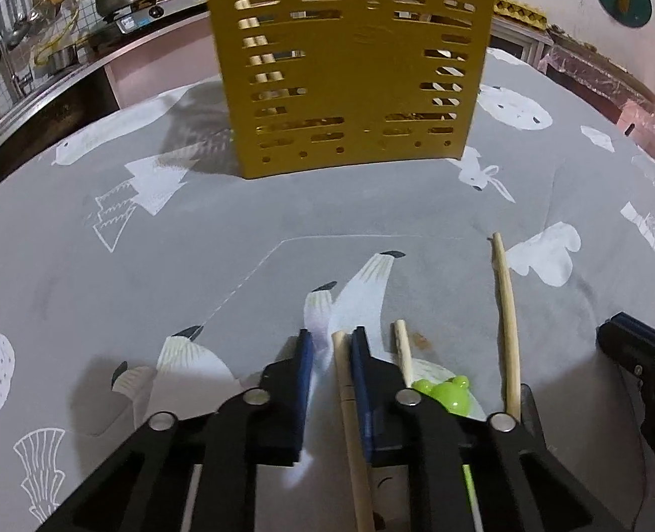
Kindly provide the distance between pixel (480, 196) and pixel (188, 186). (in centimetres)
~19 cm
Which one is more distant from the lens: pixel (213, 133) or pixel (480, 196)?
That's pixel (213, 133).
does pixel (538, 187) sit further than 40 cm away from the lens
No
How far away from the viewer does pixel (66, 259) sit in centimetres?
It's 15 cm away.
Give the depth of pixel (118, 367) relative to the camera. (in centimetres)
It's about 12 cm away.
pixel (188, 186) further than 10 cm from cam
Yes
